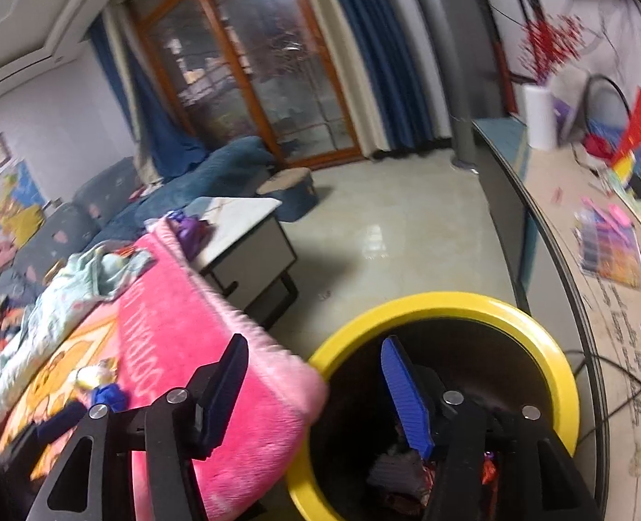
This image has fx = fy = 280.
Along the viewing direction, how far away is the surface at (238, 377)? Answer in meters.
The camera is 0.098 m from the surface at (238, 377).

The surface at (453, 335) — depth? Answer in meters.
I'd say 0.287 m.

Estimate how far the surface at (139, 467) lies from the surface at (108, 80) in the physical scene. Answer in meters.
Somewhere around 3.329 m.

